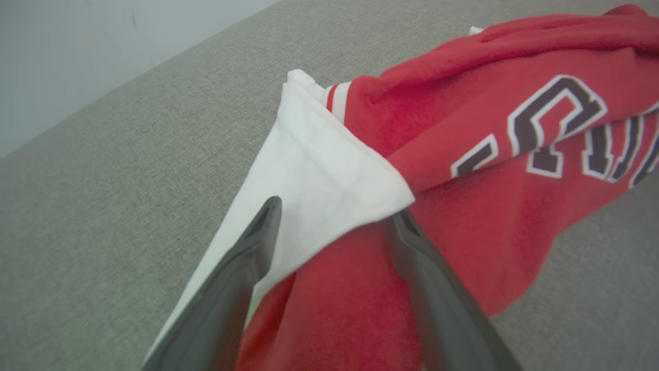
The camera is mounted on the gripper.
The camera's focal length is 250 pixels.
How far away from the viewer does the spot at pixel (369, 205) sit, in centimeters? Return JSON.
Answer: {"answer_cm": 9.5}
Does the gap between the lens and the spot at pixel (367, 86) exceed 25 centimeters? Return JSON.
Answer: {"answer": false}
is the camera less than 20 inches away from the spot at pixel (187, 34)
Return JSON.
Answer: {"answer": true}
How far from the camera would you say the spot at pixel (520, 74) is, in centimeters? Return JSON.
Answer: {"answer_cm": 10.7}
